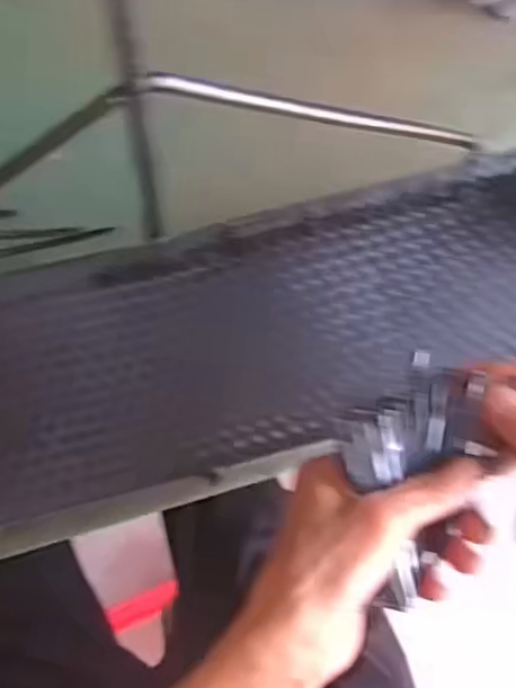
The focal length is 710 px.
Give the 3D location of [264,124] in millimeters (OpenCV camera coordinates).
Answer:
(2, -136, 450)

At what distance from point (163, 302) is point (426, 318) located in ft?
0.532

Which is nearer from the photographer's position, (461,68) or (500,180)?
(500,180)

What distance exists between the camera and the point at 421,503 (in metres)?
0.334

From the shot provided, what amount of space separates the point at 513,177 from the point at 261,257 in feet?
0.542

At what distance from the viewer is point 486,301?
46.4cm

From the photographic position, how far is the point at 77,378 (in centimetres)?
41.8

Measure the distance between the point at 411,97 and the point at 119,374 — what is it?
329 millimetres

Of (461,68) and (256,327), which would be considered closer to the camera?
(256,327)

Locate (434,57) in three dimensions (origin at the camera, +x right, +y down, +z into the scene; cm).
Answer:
(13.3, -22.2, 58.1)

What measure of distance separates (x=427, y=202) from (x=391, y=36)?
0.186m

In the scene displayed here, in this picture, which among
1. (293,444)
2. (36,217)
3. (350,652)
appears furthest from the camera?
(36,217)

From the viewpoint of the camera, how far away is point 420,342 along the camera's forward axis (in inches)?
17.80

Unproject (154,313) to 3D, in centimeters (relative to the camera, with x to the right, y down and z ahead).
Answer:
(-6.5, -1.9, 43.7)

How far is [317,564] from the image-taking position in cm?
31.4

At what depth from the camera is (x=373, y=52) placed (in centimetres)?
57.5

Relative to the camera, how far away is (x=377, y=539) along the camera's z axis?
1.050 feet

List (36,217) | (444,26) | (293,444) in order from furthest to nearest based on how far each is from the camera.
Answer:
(444,26) → (36,217) → (293,444)

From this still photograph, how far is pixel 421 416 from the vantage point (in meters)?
0.353

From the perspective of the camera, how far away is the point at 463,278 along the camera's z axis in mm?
467

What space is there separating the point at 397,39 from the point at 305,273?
24.3cm

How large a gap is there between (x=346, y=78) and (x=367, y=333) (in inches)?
9.24
